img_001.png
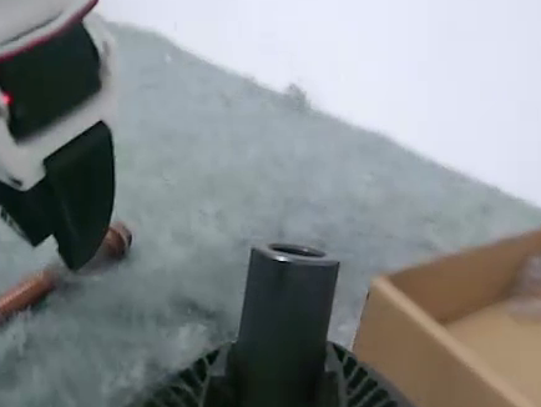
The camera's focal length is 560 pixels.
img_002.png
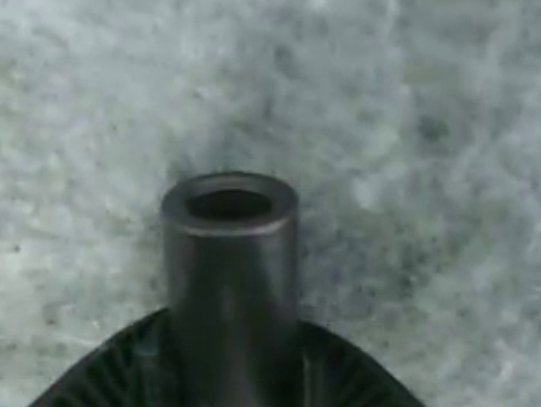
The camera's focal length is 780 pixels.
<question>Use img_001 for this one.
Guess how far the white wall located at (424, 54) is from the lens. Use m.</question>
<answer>0.454</answer>
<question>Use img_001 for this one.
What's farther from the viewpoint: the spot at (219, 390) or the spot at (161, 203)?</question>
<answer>spot at (161, 203)</answer>
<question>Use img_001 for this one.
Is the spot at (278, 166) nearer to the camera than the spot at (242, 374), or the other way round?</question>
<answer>spot at (242, 374)</answer>
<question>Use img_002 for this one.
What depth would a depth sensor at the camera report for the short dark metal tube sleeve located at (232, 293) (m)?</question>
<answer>0.103</answer>
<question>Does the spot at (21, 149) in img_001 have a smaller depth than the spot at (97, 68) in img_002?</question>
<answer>no</answer>
